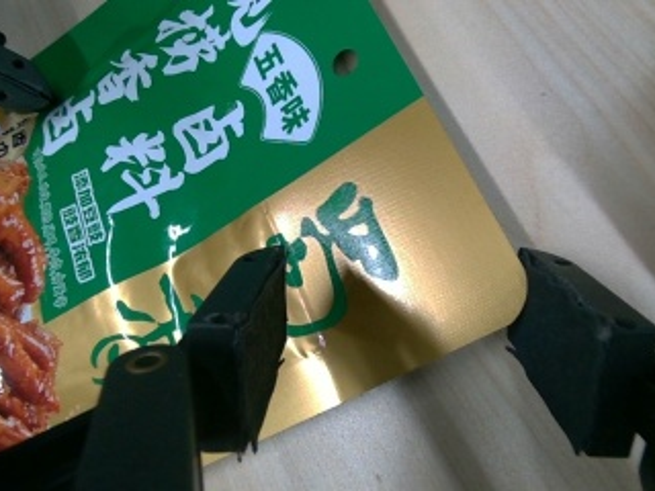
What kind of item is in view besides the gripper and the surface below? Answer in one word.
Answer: Packet
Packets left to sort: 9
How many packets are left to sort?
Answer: There are 9 packets left to sort.
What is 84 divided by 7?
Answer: 84 divided by 7 is 12.
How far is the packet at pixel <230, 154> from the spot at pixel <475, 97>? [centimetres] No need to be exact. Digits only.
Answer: 7
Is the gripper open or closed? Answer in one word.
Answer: Open
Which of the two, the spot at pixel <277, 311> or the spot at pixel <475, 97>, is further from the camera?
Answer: spot at pixel <475, 97>
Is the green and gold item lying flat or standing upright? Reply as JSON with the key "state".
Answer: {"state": "lying flat"}
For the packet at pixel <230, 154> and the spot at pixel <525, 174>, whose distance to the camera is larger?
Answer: packet at pixel <230, 154>
